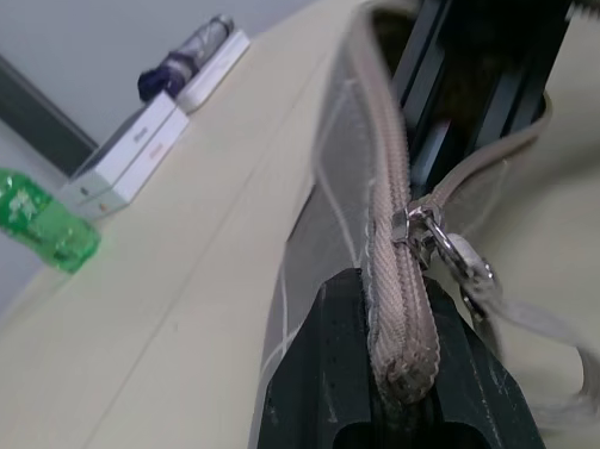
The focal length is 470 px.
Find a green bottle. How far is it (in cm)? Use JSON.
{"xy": [8, 200], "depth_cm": 44.5}
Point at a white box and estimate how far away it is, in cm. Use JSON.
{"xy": [130, 182], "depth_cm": 54.7}
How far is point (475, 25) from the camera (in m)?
0.137
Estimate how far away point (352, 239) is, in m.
0.099
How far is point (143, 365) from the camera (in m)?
0.288
